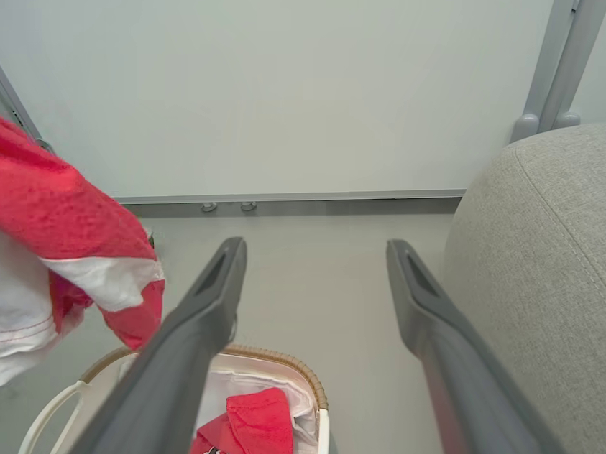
The point at <366, 228> vs the point at <422, 442>: is the first one nearer the camera?
Answer:
Nope.
depth of the point at <364, 261>
Measure in meters.
Answer:
Roughly 0.693 m.
How far apart are the point at <366, 228> and the point at <444, 187> in real space, point to point? Measure in meters.
Answer:
Roughly 0.177 m.
Between the point at <285, 401> and the point at <418, 133>, which is further from where the shot was taken?
Answer:
The point at <418, 133>.
distance the point at <422, 442> and the point at <364, 261>
Measure in meters.
Answer:
Roughly 0.321 m.
Quick one: depth of the point at <576, 188>? Measure in meters.
Answer:
Roughly 0.283 m.
